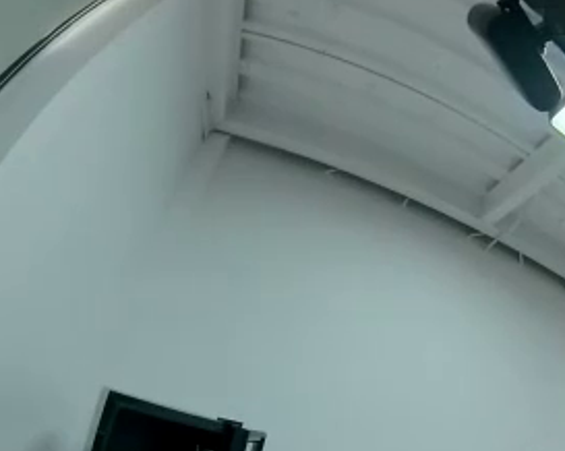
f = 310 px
Query: Estimate depth: point (559, 251).
A: 2.04 metres
B: 0.97 metres
Result: A
Query: Estimate depth: point (417, 152).
A: 1.02 metres
B: 4.22 metres
C: 2.07 metres
Result: C
Query: Estimate depth: point (181, 58).
A: 1.49 metres
B: 2.29 metres
C: 0.97 metres
Result: A
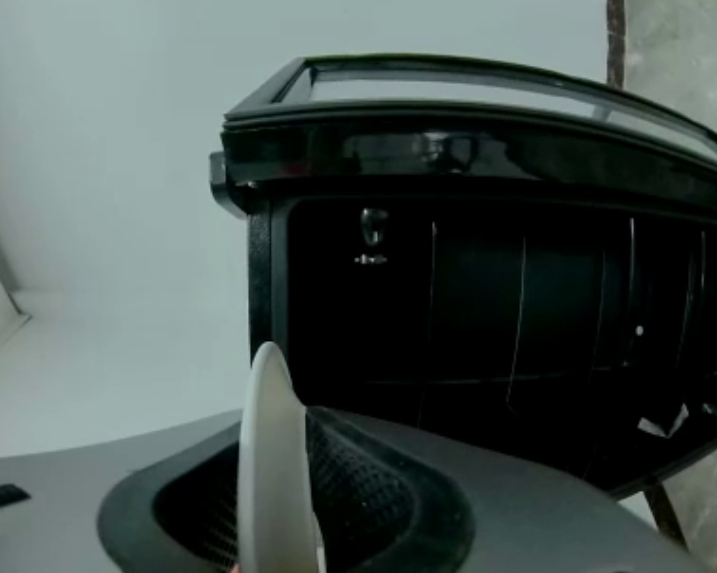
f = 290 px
Query: Estimate depth: point (202, 302).
A: 1.83 metres
B: 1.00 metres
Result: B
Query: Estimate depth: point (213, 408).
A: 0.76 metres
B: 1.44 metres
Result: A
Query: Estimate depth: point (277, 12).
A: 0.89 metres
B: 2.35 metres
C: 1.45 metres
D: 0.55 metres
Result: D
